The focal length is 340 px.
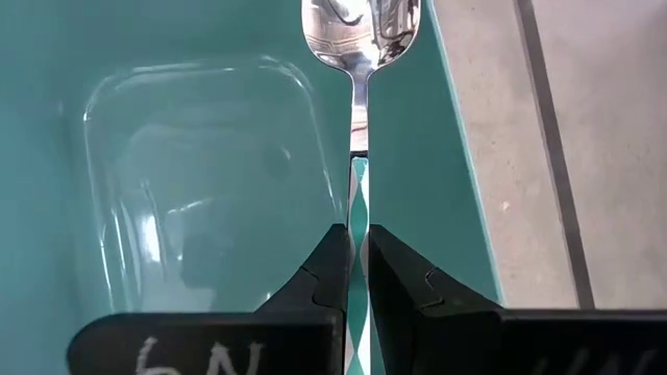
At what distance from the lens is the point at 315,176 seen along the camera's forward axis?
0.238 meters

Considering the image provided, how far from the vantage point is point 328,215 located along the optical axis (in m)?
0.238

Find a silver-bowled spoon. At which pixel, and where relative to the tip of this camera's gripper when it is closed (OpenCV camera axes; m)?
[359, 63], offset (-0.001, -0.059, 0.003)

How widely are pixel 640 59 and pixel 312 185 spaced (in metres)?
1.964

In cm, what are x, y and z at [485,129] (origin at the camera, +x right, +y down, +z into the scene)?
(57.4, -20.7, 126.0)

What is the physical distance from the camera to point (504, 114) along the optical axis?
4.233 ft

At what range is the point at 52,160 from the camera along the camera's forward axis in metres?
0.169

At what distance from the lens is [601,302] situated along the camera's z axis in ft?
4.272

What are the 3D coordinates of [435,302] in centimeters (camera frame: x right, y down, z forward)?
(1.9, 2.1, 6.0)

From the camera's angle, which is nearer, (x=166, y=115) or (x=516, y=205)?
(x=166, y=115)

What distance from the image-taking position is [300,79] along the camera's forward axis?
238mm

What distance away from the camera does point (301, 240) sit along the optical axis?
9.10 inches

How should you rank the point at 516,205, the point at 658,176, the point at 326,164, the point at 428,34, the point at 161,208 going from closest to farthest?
the point at 428,34 → the point at 161,208 → the point at 326,164 → the point at 516,205 → the point at 658,176

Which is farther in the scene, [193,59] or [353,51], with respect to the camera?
[193,59]

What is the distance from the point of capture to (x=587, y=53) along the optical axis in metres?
1.433

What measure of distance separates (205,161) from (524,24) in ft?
5.173

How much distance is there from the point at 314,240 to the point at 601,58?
5.879ft

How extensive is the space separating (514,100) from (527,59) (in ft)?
0.642
